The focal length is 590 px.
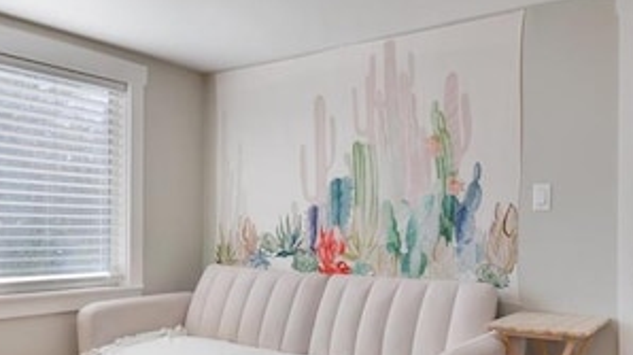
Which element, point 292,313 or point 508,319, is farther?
point 292,313

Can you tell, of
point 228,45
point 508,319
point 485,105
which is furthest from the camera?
point 228,45

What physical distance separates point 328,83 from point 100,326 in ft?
6.26

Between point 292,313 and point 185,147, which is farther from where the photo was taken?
point 185,147

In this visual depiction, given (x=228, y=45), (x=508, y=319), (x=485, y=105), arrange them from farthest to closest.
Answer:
(x=228, y=45)
(x=485, y=105)
(x=508, y=319)

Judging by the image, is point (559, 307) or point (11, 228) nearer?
point (559, 307)

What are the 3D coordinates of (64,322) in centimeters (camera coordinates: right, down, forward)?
(-143, 83, 335)

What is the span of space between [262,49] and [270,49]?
0.17 feet

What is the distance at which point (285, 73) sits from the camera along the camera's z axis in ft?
12.6

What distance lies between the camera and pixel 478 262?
2.97 metres

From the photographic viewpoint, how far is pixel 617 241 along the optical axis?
8.45 feet

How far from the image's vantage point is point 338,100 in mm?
3567

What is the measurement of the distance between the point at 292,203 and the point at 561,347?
5.88 feet

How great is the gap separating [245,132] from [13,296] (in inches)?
67.0

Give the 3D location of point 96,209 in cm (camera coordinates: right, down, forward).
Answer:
(-133, 21, 364)

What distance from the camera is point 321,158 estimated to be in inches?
142

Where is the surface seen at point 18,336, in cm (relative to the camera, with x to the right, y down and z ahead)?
(-158, 86, 313)

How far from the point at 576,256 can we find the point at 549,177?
40 centimetres

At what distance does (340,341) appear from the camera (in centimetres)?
304

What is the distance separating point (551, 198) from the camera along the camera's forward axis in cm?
278

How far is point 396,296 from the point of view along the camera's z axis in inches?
117

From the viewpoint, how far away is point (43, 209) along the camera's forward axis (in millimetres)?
3377

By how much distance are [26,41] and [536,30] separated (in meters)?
2.63
